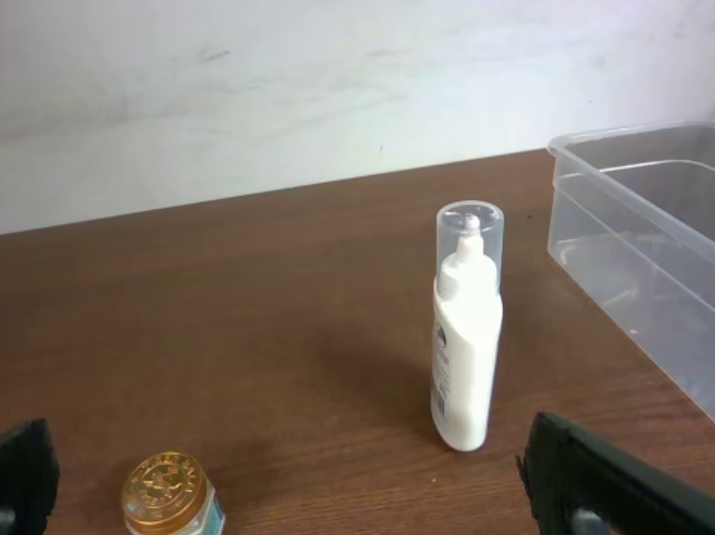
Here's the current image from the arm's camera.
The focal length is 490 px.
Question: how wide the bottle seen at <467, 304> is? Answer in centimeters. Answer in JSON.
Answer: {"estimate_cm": 3}

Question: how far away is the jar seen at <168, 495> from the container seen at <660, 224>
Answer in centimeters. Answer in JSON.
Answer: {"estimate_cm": 30}

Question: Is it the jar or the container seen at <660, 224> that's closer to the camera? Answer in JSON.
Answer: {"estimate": "jar"}

